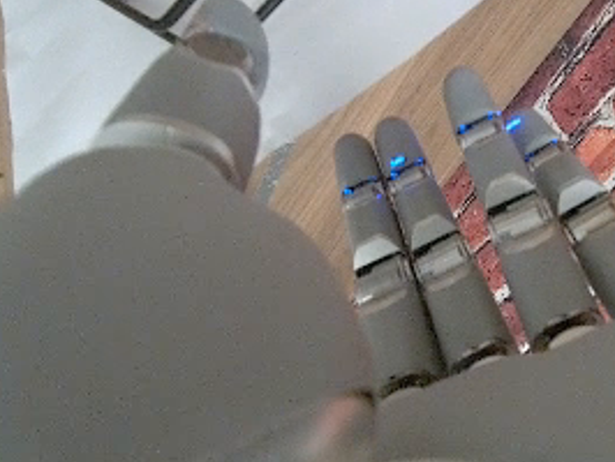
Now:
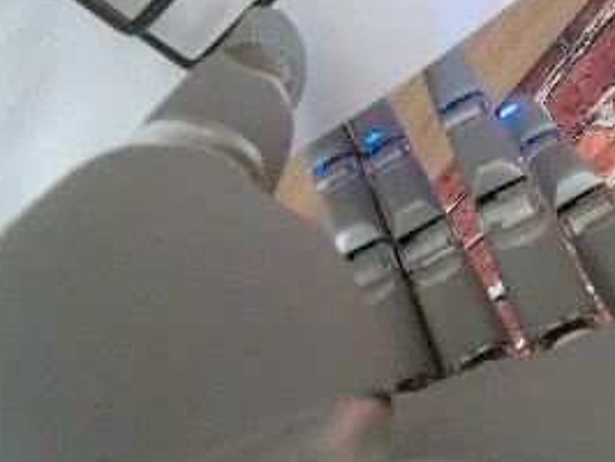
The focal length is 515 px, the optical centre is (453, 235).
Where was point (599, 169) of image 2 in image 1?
[601, 170]
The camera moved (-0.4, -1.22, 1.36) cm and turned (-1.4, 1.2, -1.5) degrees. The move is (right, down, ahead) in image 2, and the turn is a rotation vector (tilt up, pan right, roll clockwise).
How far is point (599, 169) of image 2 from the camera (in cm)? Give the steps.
In image 1: (601, 170)
Lens distortion: small
Without the rotation = (601, 170) rotated by (1.4, -1.2, 1.5) degrees = (592, 161)
Parallax in y = 161 - 169 = -8 px, too small to triangulate
Depth ≈ 54.6 cm
